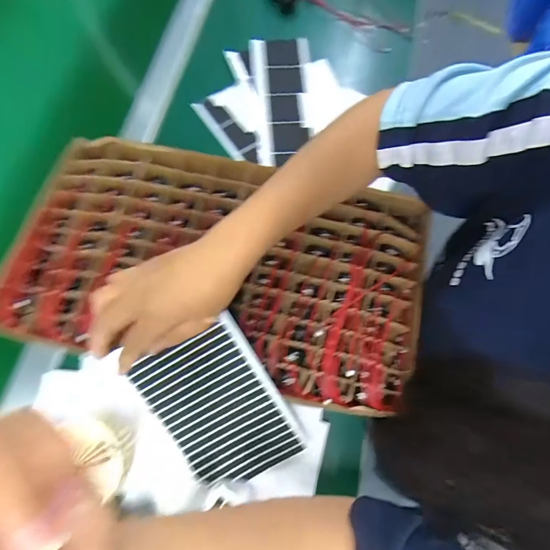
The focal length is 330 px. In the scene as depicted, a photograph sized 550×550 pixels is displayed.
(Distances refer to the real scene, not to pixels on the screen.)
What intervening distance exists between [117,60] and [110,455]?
1317 millimetres

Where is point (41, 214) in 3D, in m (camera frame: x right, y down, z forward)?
(-0.258, -0.064, 0.377)

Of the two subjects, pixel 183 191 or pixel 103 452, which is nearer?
pixel 103 452

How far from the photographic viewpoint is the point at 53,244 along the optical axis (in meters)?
0.377

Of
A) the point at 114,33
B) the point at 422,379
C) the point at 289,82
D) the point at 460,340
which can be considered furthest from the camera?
the point at 114,33

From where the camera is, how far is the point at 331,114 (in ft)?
1.659

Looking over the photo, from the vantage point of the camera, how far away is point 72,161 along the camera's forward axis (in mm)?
411

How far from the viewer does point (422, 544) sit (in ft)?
0.610

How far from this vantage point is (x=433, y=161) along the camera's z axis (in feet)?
0.893

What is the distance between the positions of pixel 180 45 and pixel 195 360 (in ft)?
3.826

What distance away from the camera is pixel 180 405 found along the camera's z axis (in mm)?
320

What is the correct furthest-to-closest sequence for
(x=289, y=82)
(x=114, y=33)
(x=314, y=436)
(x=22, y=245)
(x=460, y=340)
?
(x=114, y=33), (x=289, y=82), (x=22, y=245), (x=314, y=436), (x=460, y=340)

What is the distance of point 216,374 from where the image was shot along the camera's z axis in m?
0.311

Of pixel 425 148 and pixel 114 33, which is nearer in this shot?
pixel 425 148

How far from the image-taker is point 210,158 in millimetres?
406

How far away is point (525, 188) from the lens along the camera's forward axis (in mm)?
230

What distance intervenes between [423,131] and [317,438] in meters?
0.301

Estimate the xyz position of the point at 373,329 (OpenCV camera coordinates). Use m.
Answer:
(0.108, 0.060, 0.346)

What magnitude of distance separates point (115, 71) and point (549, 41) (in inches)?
67.92

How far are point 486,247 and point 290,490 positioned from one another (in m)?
0.284

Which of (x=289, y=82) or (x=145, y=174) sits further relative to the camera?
(x=289, y=82)

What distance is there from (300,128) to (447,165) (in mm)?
265

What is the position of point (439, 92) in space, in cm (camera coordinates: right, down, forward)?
(13.5, -14.7, 27.3)
